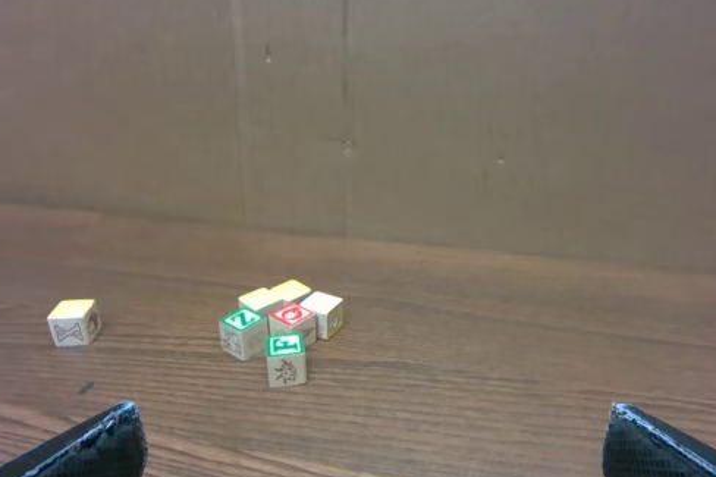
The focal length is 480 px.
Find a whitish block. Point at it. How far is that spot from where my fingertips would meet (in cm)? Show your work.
Where the fingertips would meet: at (370, 429), depth ~ 9.5 cm
Whitish block: at (244, 325), depth ~ 40.5 cm
Forward = object depth - fingertip depth = 40.5 - 9.5 = 31.0 cm
Right of the fingertips ~ -10.8 cm
Down from the fingertips ~ 2.5 cm
Total distance = sqrt(forward**2 + right**2 + down**2) = sqrt(31.0**2 + (-10.8)**2 + 2.5**2) = 32.9 cm
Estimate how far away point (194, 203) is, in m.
0.687
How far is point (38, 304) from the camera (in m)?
0.487
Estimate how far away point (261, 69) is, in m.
0.586
